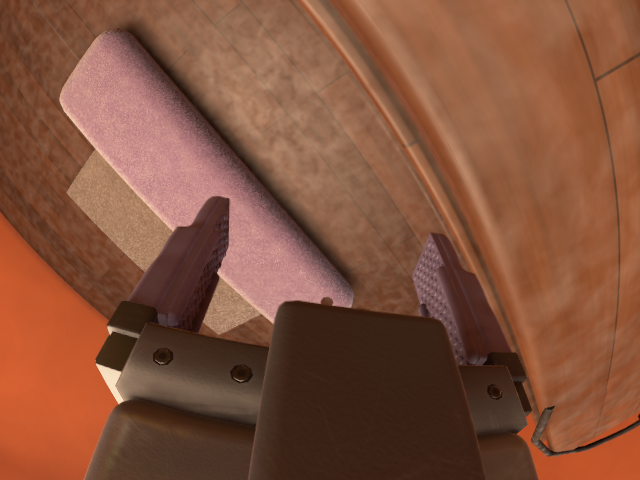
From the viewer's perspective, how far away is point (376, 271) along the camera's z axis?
118.7 cm

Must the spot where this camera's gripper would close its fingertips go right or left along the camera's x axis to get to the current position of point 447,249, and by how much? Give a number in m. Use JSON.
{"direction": "right", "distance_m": 0.054}

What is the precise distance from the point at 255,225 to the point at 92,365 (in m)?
1.119

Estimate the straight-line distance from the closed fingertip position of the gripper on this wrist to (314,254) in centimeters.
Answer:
87.9

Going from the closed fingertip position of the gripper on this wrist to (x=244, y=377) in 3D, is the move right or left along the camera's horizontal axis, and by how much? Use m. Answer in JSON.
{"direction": "left", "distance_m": 0.019}

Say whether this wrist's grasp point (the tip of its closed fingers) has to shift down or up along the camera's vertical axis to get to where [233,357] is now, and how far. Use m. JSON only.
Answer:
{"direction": "down", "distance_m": 0.026}

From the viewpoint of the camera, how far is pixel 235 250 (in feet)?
3.206

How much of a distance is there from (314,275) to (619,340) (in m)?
0.849

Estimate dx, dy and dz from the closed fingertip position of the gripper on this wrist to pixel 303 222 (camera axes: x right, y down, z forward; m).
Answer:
(-0.057, -0.057, 0.922)

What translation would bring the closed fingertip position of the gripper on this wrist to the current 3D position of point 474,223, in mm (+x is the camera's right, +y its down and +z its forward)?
(100, -11, 47)

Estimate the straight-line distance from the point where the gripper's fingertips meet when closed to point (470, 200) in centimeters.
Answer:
9.8

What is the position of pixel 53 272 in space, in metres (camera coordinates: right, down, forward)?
(-1.301, 0.159, 1.250)

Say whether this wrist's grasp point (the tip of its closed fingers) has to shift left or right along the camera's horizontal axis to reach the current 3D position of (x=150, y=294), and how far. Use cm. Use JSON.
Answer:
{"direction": "left", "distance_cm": 5.4}

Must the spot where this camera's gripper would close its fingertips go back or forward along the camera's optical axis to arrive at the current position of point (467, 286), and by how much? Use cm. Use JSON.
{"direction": "back", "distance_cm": 3.8}

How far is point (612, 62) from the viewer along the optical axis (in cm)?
12.5

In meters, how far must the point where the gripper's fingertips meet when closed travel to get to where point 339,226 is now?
0.930

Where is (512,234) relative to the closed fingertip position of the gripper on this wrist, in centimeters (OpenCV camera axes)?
(12.5, -0.3, 3.8)

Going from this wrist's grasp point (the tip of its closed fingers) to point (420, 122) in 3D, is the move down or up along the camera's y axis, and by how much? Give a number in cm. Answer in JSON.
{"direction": "up", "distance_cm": 6.5}

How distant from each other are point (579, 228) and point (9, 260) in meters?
1.831

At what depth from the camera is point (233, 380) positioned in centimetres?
6.3
